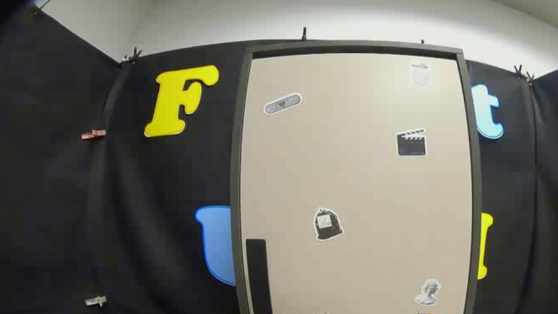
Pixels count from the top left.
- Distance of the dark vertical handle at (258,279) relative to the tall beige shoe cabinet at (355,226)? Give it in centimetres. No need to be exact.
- The dark vertical handle at (258,279) lies at a distance from the tall beige shoe cabinet at (355,226) of about 19 centimetres.
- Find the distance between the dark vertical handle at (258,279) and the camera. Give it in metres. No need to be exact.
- In this image, the depth of the dark vertical handle at (258,279) is roughly 0.41 metres.
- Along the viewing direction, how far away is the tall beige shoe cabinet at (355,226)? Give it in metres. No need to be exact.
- Looking through the camera, the tall beige shoe cabinet at (355,226) is about 0.39 metres away.
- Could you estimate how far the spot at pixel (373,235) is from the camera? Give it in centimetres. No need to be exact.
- The range from the camera to the spot at pixel (373,235) is 38 centimetres.
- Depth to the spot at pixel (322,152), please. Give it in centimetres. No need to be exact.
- In this image, the depth of the spot at pixel (322,152) is roughly 42 centimetres.
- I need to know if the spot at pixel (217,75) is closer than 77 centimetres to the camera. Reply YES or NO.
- NO
